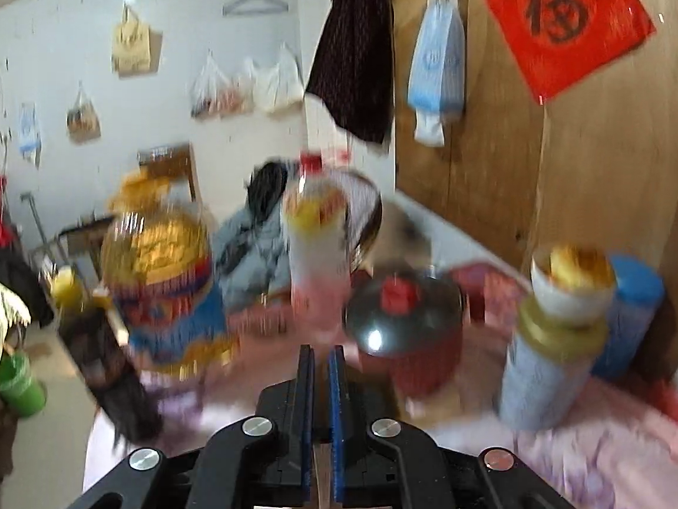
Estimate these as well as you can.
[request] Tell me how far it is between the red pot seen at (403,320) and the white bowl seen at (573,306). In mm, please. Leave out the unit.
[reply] 214
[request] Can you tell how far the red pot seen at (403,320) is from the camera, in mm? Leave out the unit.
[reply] 453
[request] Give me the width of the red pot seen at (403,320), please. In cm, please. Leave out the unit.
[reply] 15.8
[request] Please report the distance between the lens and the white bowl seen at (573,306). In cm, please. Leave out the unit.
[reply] 32.4
